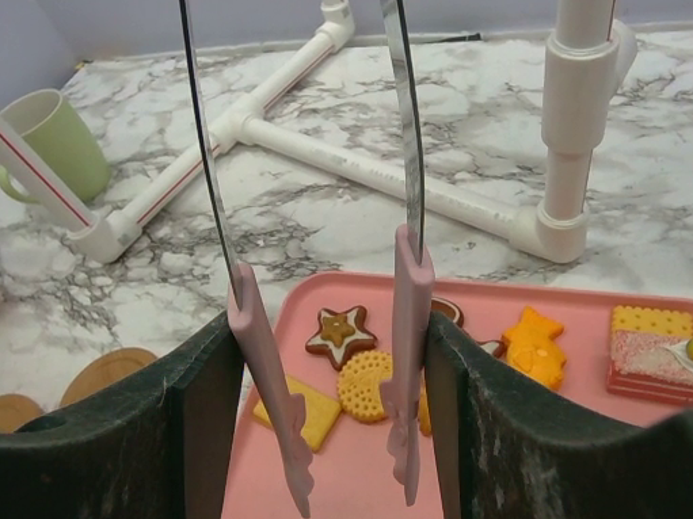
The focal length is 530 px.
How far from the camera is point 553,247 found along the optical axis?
0.364 metres

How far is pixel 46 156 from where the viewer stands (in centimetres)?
53.0

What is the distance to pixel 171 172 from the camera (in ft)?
1.752

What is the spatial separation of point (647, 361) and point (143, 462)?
289 millimetres

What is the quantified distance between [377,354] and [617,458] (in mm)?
322

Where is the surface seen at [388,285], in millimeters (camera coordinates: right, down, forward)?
(32, 20, 405)

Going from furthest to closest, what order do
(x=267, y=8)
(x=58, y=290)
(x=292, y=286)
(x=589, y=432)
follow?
(x=267, y=8), (x=58, y=290), (x=292, y=286), (x=589, y=432)

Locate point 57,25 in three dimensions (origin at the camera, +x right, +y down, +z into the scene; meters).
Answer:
(-0.447, -0.363, 0.822)

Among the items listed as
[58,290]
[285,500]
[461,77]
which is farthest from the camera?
[461,77]

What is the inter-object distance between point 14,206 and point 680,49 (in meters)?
0.732

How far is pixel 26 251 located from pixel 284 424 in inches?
20.53

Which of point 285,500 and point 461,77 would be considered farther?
point 461,77

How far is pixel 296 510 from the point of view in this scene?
0.325 m

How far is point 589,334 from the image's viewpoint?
1.121 ft

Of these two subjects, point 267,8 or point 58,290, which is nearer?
point 58,290

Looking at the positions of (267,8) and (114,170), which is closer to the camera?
(114,170)

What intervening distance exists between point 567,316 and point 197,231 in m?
0.338

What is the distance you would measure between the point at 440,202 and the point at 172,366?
34.6 centimetres

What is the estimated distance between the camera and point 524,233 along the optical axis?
37.7cm

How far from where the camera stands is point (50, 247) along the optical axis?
1.831 ft

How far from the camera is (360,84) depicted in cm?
59.2

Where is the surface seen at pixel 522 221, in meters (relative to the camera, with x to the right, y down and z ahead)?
(0.126, -0.027, 0.377)

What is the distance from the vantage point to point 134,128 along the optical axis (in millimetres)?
663
